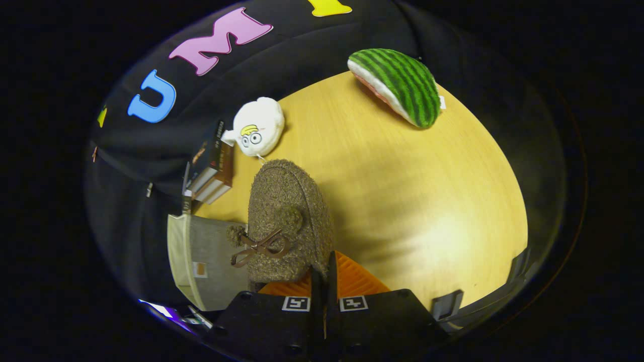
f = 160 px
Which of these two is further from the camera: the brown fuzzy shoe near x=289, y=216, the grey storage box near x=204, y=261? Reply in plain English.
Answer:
The grey storage box is deeper.
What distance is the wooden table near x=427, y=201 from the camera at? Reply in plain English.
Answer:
About 232 millimeters.
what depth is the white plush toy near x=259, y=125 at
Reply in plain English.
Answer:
About 368 millimeters from the camera.
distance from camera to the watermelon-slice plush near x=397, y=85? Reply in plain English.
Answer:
The watermelon-slice plush near x=397, y=85 sits about 217 millimeters away.
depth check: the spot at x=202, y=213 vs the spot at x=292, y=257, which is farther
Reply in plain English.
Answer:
It would be the spot at x=202, y=213.
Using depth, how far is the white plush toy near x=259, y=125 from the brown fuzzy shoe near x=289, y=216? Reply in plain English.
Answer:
Best guess: 347 millimeters.
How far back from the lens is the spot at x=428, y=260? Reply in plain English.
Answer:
Roughly 197 millimeters.
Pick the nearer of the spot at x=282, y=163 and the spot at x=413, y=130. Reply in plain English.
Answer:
The spot at x=282, y=163 is closest.
